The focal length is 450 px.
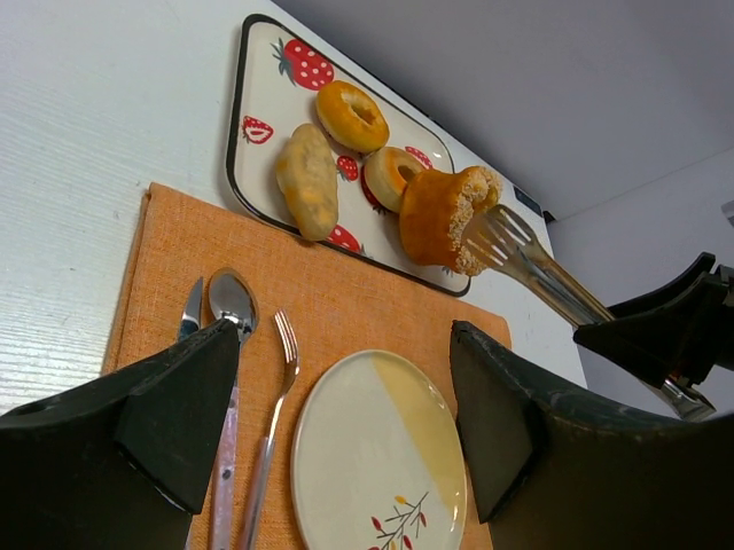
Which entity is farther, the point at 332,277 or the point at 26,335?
the point at 332,277

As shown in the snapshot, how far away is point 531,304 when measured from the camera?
0.742 metres

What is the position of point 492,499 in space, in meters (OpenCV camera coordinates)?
(0.030, 0.049, 0.100)

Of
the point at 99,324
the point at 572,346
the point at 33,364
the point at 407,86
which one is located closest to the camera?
the point at 33,364

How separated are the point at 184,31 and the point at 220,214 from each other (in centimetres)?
19.9

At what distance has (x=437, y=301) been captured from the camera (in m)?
0.520

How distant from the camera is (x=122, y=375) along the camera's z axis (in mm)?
94

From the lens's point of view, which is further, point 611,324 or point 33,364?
point 611,324

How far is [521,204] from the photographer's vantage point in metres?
0.878

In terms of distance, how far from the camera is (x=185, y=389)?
0.103m

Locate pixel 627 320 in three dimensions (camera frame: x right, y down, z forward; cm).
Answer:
(23.0, 3.5, 38.0)

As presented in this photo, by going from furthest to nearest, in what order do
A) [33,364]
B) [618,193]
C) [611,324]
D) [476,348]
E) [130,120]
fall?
[618,193] > [611,324] > [130,120] > [33,364] > [476,348]

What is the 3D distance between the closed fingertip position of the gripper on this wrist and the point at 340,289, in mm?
283

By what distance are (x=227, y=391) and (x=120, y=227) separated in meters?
0.234

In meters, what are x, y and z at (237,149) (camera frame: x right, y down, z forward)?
(-0.111, -0.120, 0.415)

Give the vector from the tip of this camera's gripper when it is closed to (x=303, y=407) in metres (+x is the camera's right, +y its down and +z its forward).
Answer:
(-0.038, 0.084, 0.205)

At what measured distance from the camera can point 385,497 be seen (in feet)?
1.247

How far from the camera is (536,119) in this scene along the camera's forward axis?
2.449 ft

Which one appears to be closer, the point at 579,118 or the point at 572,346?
the point at 579,118

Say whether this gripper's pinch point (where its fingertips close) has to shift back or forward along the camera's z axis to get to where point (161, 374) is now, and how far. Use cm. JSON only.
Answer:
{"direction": "back", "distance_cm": 5.5}

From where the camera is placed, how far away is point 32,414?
0.071m

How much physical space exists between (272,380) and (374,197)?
0.272 meters

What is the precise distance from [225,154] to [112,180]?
0.354 feet

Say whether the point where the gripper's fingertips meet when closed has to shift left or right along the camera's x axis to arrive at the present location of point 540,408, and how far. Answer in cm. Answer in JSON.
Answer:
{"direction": "right", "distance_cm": 3.6}

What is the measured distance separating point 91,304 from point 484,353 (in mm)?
270

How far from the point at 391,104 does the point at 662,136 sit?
1.616ft

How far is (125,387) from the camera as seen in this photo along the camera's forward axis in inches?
3.42
